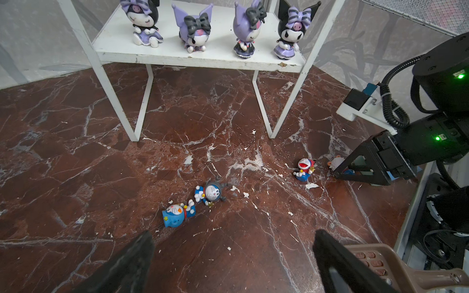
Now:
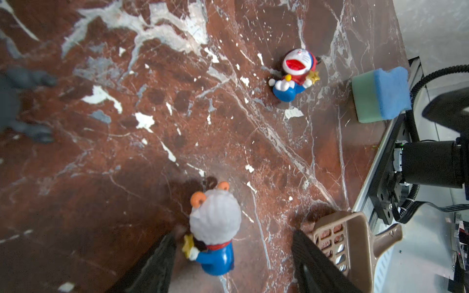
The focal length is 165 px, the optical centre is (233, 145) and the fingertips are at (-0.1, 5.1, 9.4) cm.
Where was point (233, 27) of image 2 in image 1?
[272, 157]
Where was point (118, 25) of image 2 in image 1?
[237, 168]
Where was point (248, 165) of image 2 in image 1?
[289, 212]
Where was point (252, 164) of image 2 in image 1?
[291, 211]
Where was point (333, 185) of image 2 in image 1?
[360, 229]
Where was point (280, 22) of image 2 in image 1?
[293, 148]
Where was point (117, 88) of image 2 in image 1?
[238, 185]
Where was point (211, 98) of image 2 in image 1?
[267, 184]
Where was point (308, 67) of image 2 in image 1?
[309, 165]
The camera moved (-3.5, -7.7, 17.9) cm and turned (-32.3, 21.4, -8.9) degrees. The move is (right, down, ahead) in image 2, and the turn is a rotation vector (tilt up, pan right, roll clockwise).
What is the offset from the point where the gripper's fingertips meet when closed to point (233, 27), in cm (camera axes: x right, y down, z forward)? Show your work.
In image 1: (272, 157)
Lens distortion: small, but non-square pixels can throw off triangulation
Depth by eye ≈ 13.3 cm
Right of the camera ≈ 0.0 cm
Down from the camera ≈ -9.0 cm
From the fingertips = (right, down, depth) - fingertips = (0.0, -9.0, 13.3) - (-0.1, 5.1, 9.4) = (0.1, -14.1, 3.9) cm
Would closing now pinch that exact spot? no
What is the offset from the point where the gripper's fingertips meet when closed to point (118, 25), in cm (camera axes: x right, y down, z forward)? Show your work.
In image 1: (237, 168)
Lens distortion: small
Without the rotation = (237, 168) rotated by (32.3, -21.4, 8.9) degrees = (173, 62)
Disparity in x = 173 - 118 = 55 px
Pixels from centre = 173 - 233 = -60 px
Depth = (focal length × move right - pixels from centre × move ahead) / disparity = (165 × (-3.5) - (-60) × 17.9) / 55 = (-577.5 - (-1074)) / 55 = 496.5 / 55 = 9.0 cm
Right of the camera ≈ -6.3 cm
Down from the camera ≈ -6.1 cm
From the fingertips = (right, down, depth) - fingertips = (-6.3, -6.1, 9.0) - (-0.1, 5.1, 9.4) = (-6.2, -11.2, -0.4) cm
Would closing now pinch that exact spot? no
